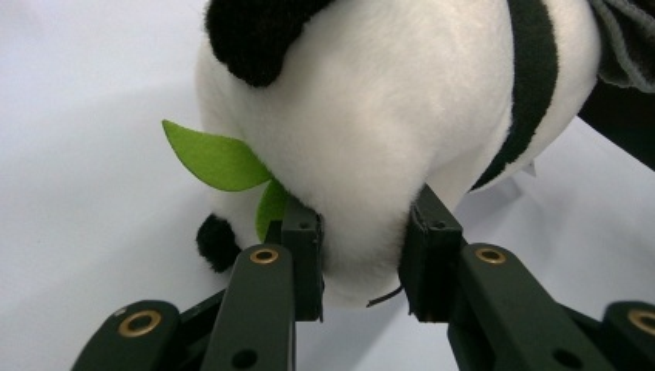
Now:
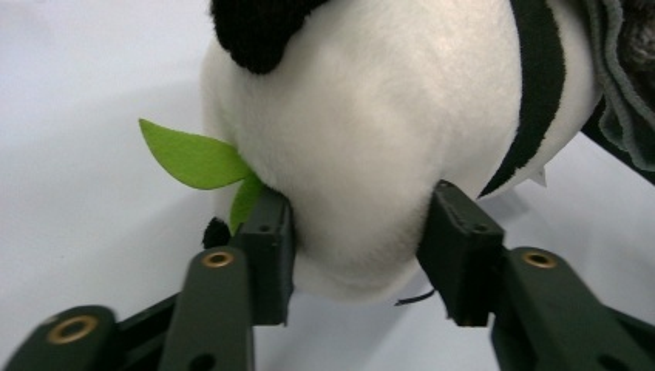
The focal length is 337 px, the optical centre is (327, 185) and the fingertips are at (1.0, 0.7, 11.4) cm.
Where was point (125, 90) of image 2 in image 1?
[119, 89]
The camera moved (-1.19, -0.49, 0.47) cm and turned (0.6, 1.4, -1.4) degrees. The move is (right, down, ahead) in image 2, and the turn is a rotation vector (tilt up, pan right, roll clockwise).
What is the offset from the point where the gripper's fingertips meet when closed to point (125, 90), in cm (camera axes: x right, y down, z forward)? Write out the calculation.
Match in image 1: (119, 89)
Lens distortion: small, but there's too little parallax to triangulate reliably
Depth by eye ≈ 19.3 cm
Right of the camera = (x − centre x) × depth / focal length = (125 − 327) × 19.3 / 337 = -11.6 cm
Down from the camera = (y − centre y) × depth / focal length = (90 − 185) × 19.3 / 337 = -5.4 cm
Offset = (right, down, depth) − fingertips = (-11.6, -5.4, 19.3) − (1.0, 0.7, 11.4) = (-12.6, -6.1, 7.9) cm
Between the fingers? no
